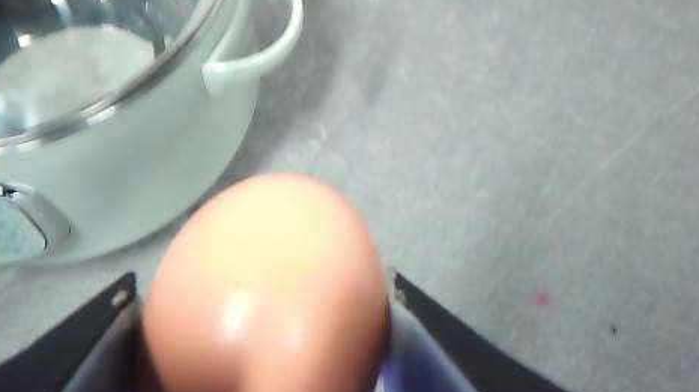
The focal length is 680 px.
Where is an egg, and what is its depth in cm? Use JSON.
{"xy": [266, 311], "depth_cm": 9.9}
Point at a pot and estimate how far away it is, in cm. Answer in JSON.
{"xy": [18, 59], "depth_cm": 46.7}
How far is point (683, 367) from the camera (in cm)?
35.4
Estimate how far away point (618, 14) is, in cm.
47.5
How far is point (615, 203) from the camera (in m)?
0.403
